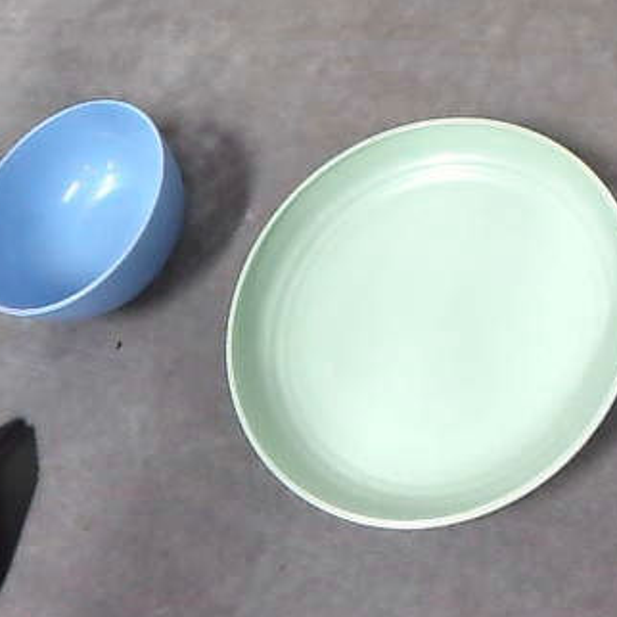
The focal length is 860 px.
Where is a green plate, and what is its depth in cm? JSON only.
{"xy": [434, 326], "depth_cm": 40.7}
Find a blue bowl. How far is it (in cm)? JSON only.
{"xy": [75, 225], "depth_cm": 53.2}
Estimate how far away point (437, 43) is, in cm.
49.1
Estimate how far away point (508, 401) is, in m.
0.377
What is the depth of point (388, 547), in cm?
37.8
